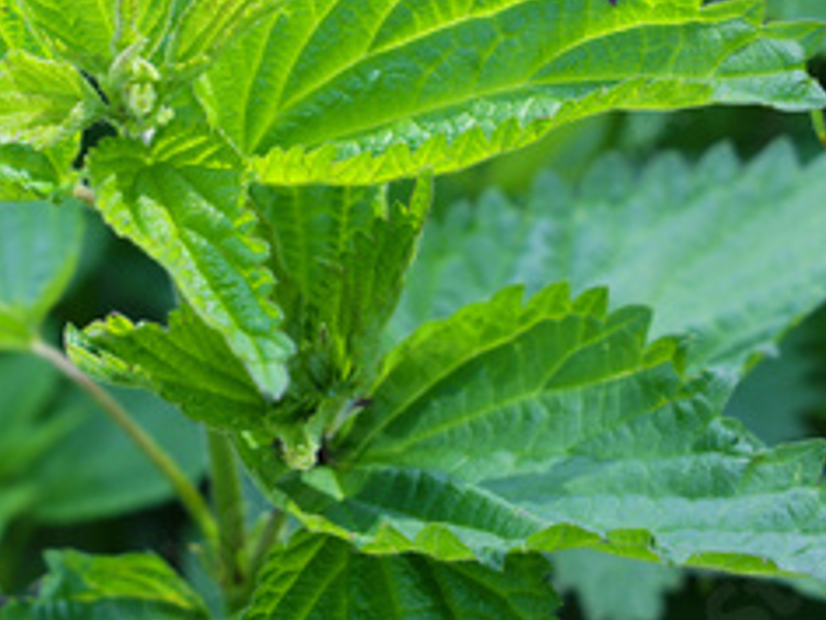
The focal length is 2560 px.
Operator: Length of the straight line joining the leaf pair at stem top near (x=155, y=47) and the green nettle leaf near (x=481, y=54) in m? Just the number.
Robot: 0.029
